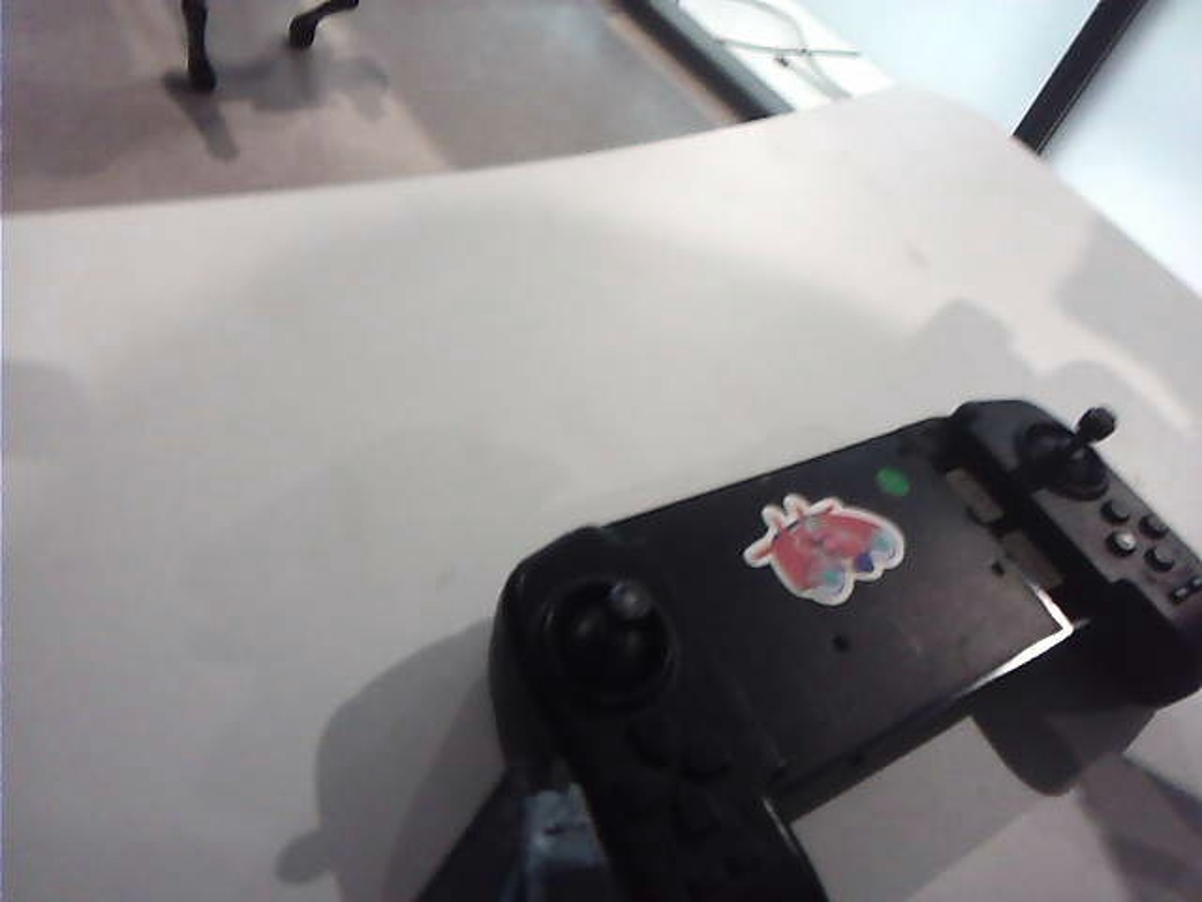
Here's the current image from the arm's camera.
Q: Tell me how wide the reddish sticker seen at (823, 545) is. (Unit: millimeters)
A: Probably around 35mm.
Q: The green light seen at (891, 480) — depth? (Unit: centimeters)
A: Approximately 26.6cm.
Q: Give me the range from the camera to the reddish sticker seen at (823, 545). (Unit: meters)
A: The depth is 0.242m.
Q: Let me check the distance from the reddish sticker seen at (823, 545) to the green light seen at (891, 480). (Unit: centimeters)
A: Looks like 4.0cm.
